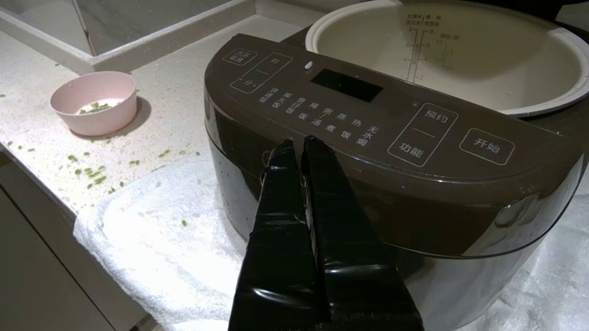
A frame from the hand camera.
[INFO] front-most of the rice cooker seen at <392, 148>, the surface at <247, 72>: rice cooker seen at <392, 148>
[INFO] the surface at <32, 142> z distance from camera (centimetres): 48
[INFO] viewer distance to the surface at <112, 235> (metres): 0.36
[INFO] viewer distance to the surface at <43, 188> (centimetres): 45
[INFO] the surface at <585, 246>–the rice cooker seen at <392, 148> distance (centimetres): 30
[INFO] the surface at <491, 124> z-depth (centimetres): 19
